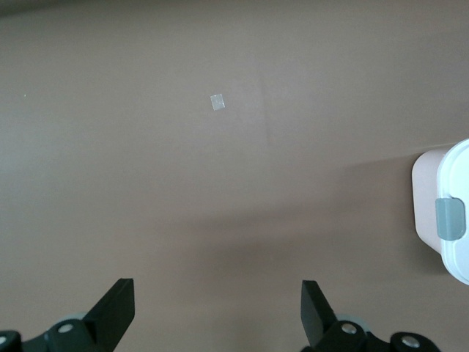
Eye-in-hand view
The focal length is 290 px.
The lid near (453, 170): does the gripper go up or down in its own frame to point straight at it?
Up.

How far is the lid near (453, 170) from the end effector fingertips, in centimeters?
About 41 centimeters.

